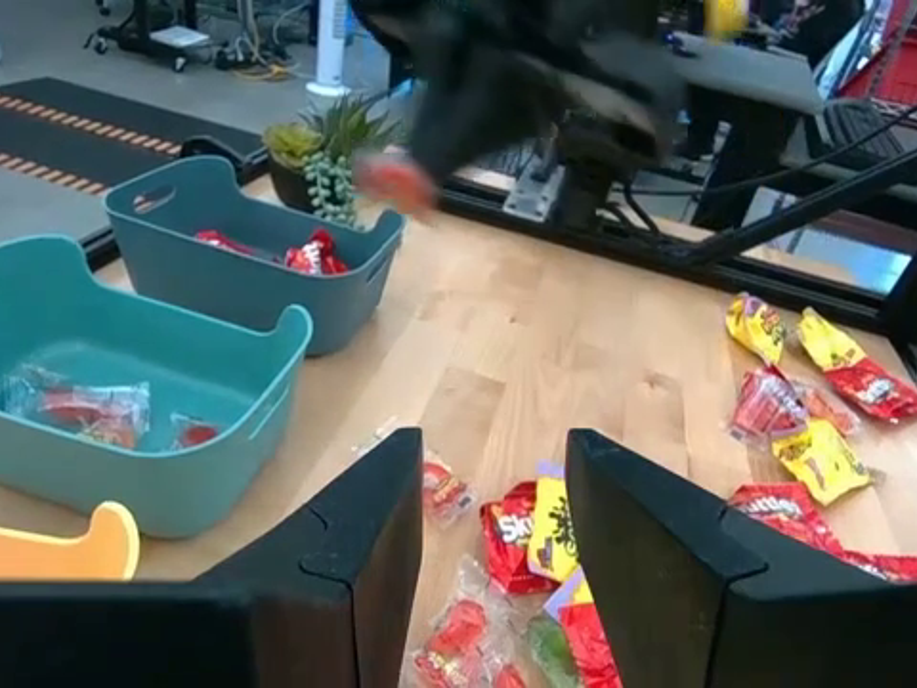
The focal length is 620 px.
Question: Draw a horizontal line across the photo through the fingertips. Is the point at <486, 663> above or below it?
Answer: below

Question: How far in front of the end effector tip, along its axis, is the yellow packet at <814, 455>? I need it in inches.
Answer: 11.8

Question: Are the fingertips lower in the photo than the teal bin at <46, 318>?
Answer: yes

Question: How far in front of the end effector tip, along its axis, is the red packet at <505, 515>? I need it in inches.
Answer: 7.9

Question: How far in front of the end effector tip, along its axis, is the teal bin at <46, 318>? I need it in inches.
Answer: 11.2

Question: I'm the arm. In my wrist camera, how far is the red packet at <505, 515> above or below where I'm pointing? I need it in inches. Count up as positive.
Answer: -6.0

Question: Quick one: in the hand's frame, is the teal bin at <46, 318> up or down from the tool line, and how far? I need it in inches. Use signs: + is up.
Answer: -2.4

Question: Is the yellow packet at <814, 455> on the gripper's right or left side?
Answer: right

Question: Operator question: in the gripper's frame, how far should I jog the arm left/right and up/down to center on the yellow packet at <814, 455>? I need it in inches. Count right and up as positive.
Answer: (10.1, -6.7)

